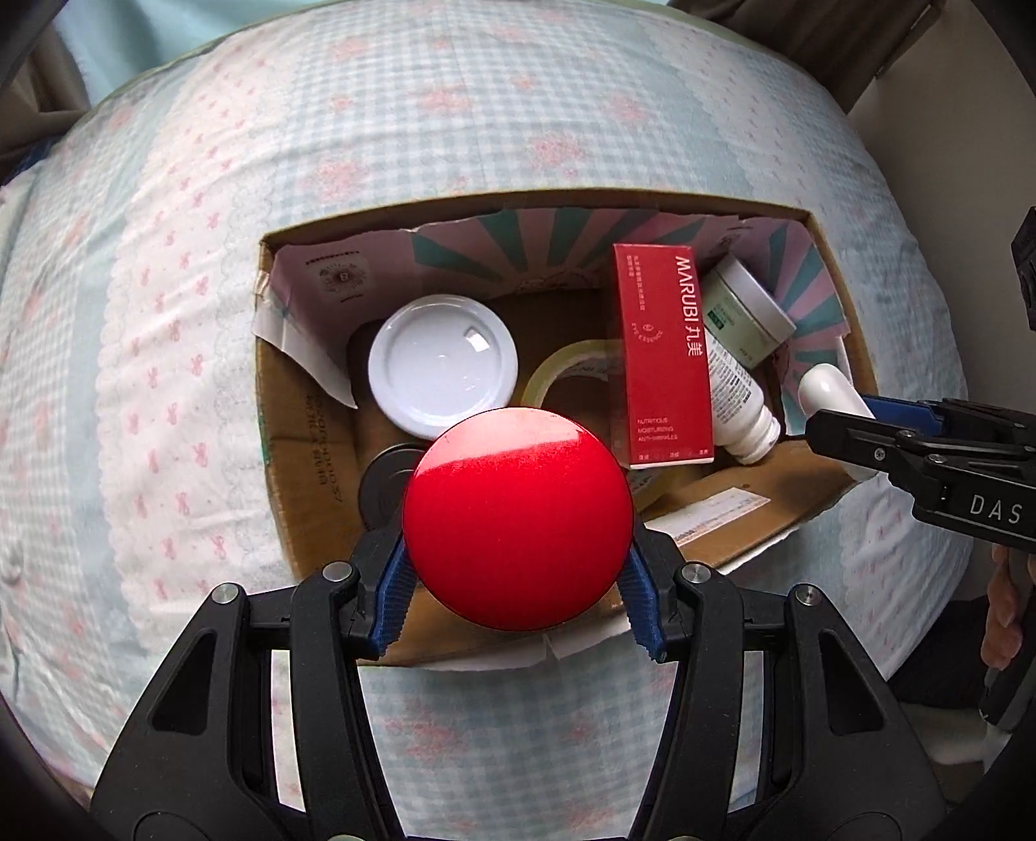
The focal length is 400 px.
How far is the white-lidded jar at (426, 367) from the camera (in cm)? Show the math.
Physical size ≈ 6.9 cm
Opposite edges: (372, 393), (508, 331)
Size in pixels = √((508 − 372)² + (393 − 331)²) = 149 px
Distance = focal length × physical size / size in pixels = 400 × 6.9 / 149 = 18.5 cm
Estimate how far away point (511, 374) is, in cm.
18.3
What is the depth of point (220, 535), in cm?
18.9
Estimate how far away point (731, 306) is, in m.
0.211
